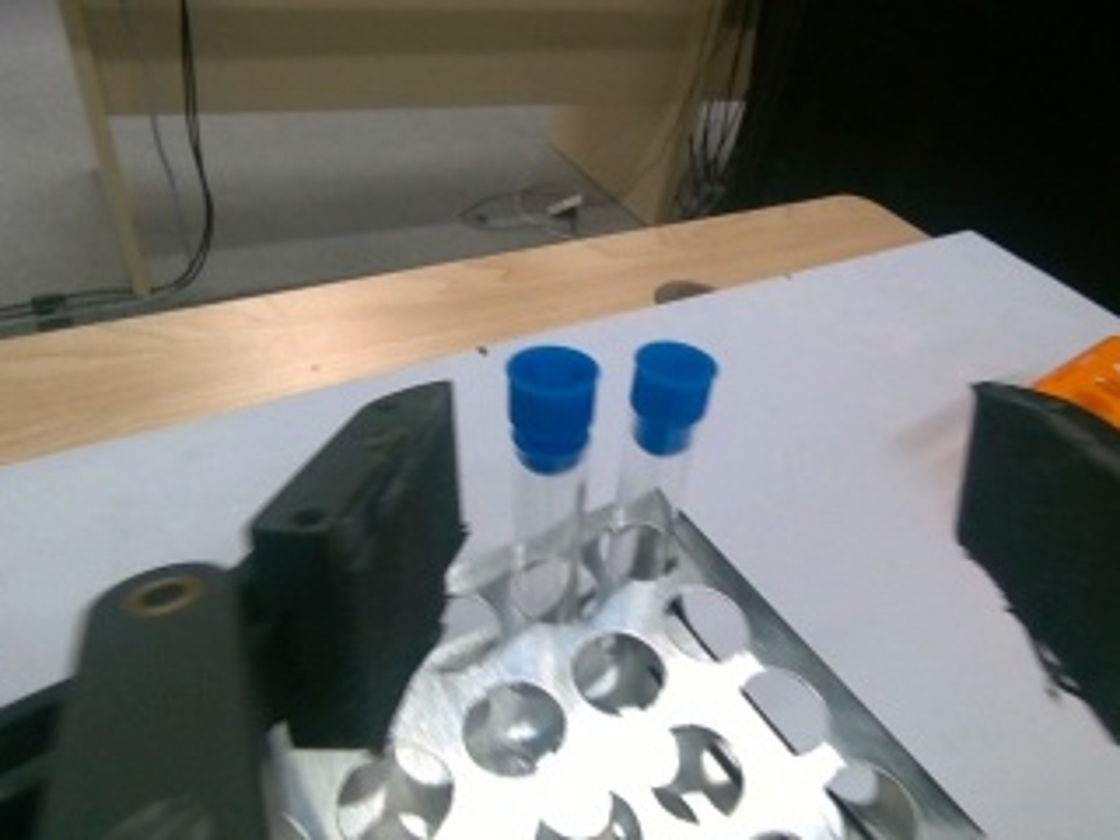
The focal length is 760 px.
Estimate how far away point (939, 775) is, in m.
0.228
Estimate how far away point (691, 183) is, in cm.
187.5
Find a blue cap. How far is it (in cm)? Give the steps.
Pixel: (673, 365)
Edges: (662, 451), (680, 344)
Span in the image = √((680 − 662)² + (451 − 344)²) = 109 px
Real span ≈ 2.1 cm
Distance from the camera = focal length × real span ÷ span in the image = 760 × 2.1 ÷ 109 = 14.6 cm
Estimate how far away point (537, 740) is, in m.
0.137
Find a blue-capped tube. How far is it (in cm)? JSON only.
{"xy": [554, 372], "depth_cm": 13.0}
